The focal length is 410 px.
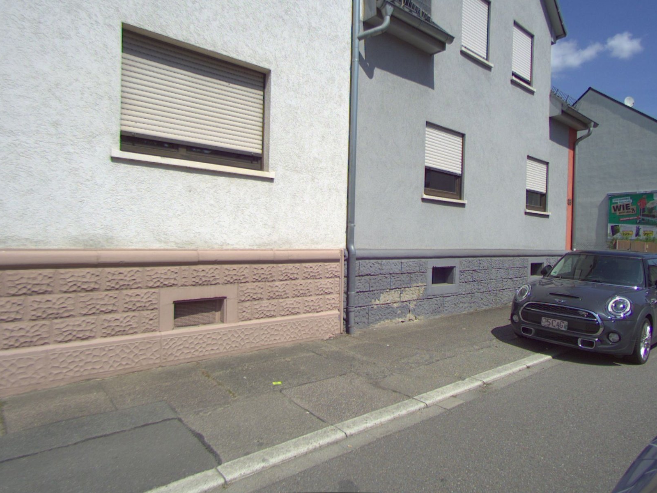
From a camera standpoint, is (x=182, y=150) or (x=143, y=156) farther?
(x=182, y=150)

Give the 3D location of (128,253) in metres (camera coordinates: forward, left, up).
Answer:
(4.26, 2.07, -0.07)

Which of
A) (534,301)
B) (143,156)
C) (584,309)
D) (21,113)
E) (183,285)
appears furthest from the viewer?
(534,301)

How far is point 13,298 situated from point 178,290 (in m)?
1.45

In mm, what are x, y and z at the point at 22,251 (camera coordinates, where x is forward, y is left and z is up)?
(3717, 2752, -40)

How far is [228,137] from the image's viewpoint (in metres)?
5.14

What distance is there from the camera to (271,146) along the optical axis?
5356 mm

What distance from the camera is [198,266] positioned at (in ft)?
15.6

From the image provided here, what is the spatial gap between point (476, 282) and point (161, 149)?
6.49 m

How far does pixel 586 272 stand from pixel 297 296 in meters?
5.47

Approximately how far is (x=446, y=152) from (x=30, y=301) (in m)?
6.80

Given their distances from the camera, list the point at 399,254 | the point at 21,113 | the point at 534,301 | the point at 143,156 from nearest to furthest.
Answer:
1. the point at 21,113
2. the point at 143,156
3. the point at 534,301
4. the point at 399,254

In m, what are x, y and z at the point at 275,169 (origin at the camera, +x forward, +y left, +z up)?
(5.39, 0.70, 0.98)

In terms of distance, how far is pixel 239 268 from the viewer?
5059 millimetres

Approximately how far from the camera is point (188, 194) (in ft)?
15.5

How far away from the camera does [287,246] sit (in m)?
5.55

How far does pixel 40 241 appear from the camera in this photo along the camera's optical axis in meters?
3.86

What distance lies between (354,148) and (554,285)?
352 cm

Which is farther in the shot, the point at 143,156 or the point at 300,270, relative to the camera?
the point at 300,270

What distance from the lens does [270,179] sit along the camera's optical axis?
212 inches

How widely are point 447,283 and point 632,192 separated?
22.9 metres

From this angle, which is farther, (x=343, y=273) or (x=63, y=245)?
(x=343, y=273)

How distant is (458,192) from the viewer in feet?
26.8
